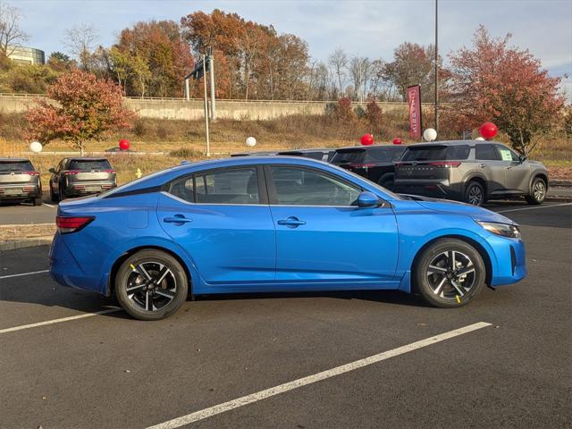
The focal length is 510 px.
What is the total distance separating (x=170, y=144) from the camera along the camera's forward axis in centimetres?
5581

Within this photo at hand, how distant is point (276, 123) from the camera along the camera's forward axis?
7188 cm

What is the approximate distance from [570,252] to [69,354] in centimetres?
706

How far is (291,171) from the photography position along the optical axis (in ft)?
16.6

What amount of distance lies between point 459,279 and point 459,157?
8287mm

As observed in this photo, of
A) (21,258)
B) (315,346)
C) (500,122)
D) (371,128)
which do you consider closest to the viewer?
(315,346)

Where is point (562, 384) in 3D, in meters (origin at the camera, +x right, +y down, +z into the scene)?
(1.86, 1.15, 3.42)

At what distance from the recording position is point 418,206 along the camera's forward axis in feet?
16.8

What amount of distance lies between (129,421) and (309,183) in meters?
2.76

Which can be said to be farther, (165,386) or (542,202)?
(542,202)

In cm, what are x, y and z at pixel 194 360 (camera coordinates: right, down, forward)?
(-72, 115, 398)

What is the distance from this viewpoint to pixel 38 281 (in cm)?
669

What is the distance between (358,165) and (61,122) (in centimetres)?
2017

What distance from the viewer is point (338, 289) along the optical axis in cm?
504

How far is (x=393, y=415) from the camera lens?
3.07m

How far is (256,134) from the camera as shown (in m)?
67.0

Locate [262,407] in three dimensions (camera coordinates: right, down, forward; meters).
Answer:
(-0.15, 1.22, 3.21)

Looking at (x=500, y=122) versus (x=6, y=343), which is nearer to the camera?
(x=6, y=343)

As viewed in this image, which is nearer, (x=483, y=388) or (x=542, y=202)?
(x=483, y=388)

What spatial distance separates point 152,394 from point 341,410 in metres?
1.28

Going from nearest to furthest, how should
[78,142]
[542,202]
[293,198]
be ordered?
[293,198] → [542,202] → [78,142]

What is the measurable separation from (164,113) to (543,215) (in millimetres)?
62662

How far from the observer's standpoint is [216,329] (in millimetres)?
4680
